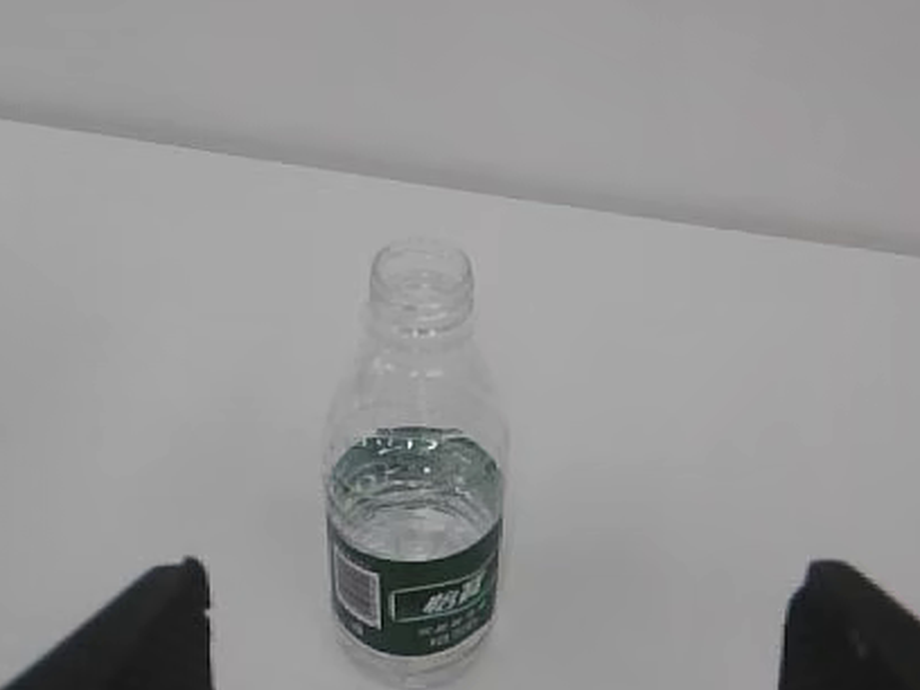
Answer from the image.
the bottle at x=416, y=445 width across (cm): 5.7
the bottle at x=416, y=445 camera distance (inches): 13.1
